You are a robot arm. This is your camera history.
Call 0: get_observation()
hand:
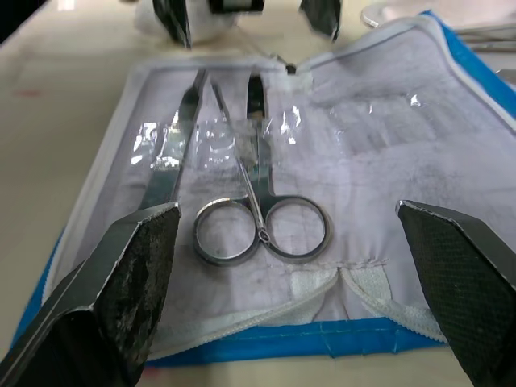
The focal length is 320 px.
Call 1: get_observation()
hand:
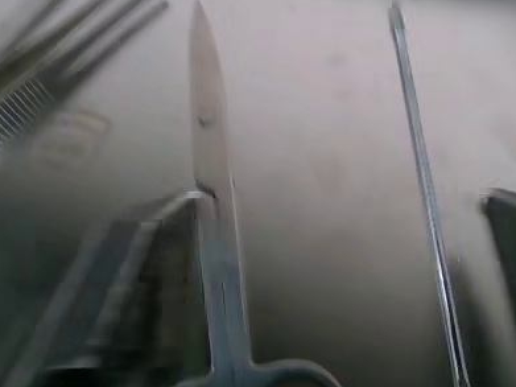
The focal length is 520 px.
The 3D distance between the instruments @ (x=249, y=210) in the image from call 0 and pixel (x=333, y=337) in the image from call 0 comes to five centimetres.
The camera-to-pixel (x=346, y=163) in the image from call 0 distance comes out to twelve centimetres.
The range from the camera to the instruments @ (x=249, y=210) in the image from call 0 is eleven centimetres.
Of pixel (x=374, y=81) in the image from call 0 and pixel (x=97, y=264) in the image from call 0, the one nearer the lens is pixel (x=97, y=264) in the image from call 0.
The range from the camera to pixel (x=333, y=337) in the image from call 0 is eight centimetres.
